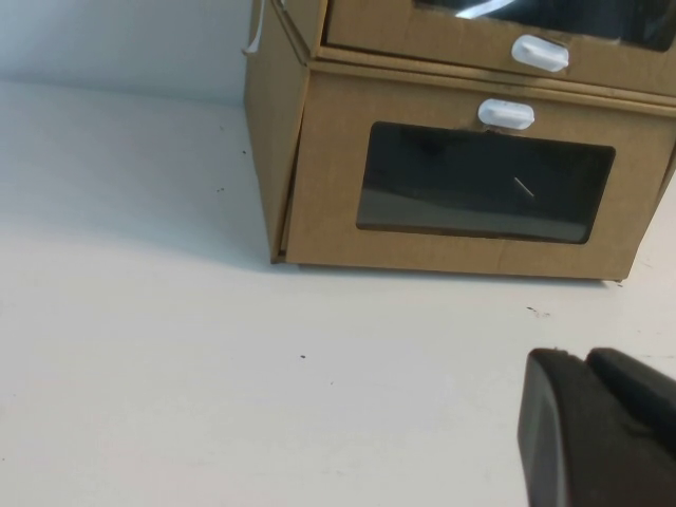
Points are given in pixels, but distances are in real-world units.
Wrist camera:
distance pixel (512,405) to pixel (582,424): 281 mm
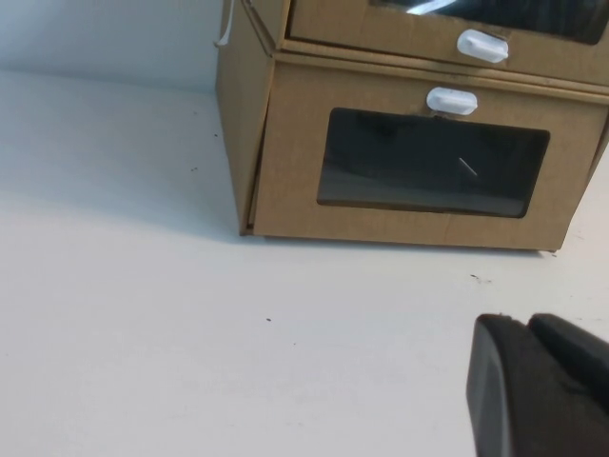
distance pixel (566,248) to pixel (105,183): 393 mm
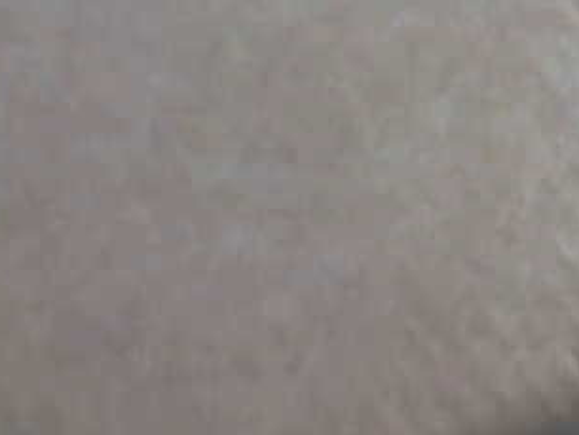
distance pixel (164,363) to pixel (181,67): 36 mm
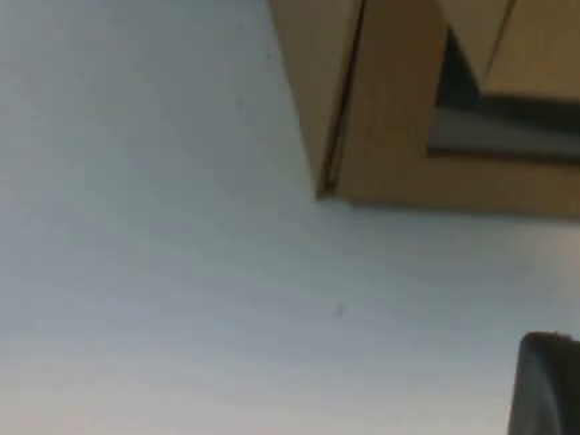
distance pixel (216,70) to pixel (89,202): 200 mm
